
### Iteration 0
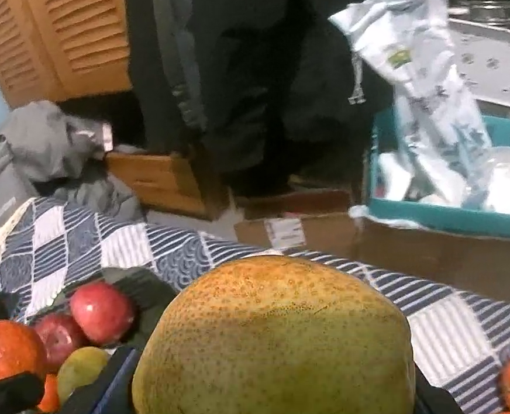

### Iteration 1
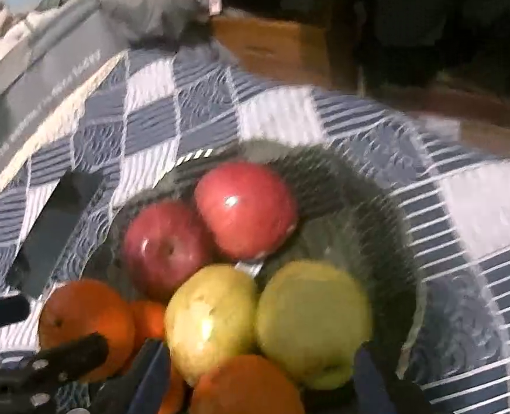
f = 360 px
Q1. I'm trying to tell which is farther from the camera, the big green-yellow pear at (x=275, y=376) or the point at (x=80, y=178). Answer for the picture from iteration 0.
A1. the point at (x=80, y=178)

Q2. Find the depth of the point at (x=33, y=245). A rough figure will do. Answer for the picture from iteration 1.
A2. about 346 mm

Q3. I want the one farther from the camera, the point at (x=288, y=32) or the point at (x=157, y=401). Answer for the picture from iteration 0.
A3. the point at (x=288, y=32)

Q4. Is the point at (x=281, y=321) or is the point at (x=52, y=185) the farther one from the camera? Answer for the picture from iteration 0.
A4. the point at (x=52, y=185)

